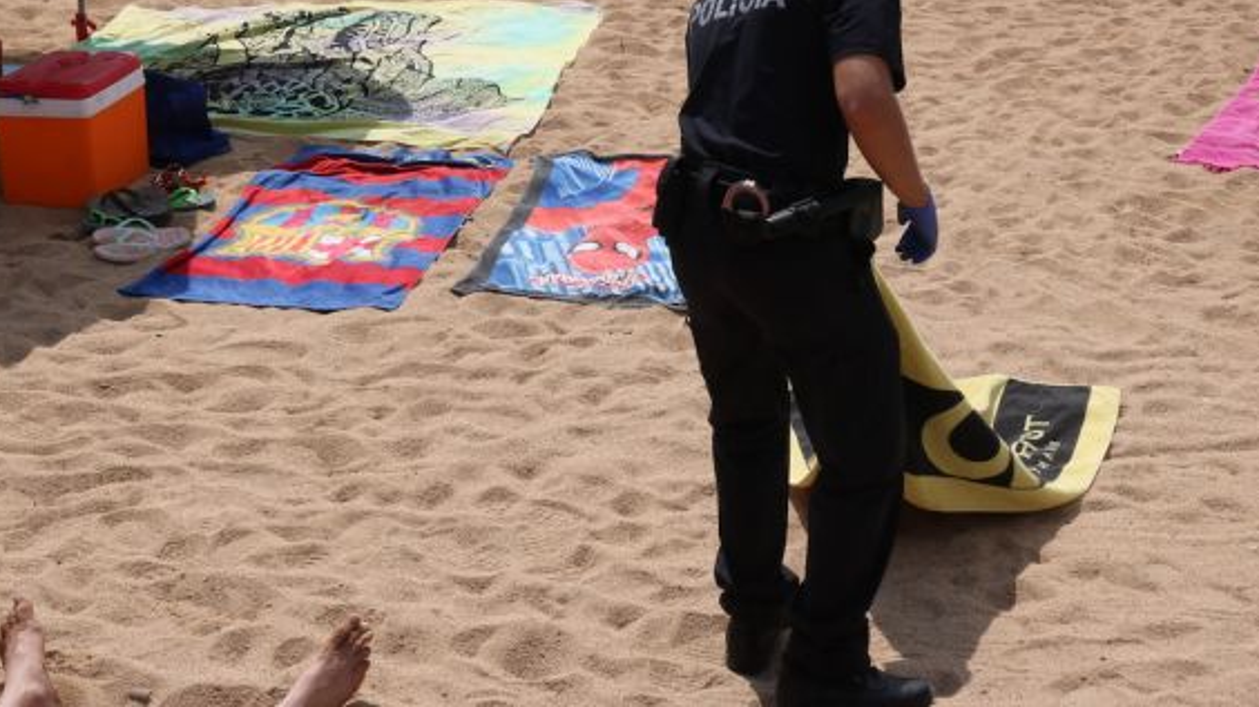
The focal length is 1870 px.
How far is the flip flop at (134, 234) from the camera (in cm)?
613.3
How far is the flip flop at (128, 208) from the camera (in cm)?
631.6
